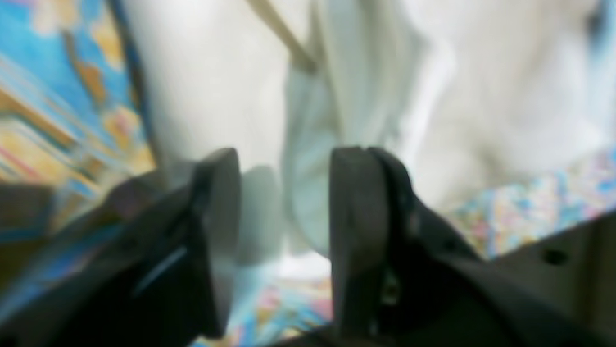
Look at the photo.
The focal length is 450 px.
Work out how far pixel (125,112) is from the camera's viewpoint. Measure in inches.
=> It's roughly 6.0 in from the lens.
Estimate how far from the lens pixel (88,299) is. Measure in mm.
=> Roughly 68 mm.
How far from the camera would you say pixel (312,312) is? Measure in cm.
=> The camera is 20.0 cm from pixel (312,312).
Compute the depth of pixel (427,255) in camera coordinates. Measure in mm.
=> About 83 mm.
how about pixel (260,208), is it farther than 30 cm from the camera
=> No.
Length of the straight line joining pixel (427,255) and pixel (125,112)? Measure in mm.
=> 114 mm
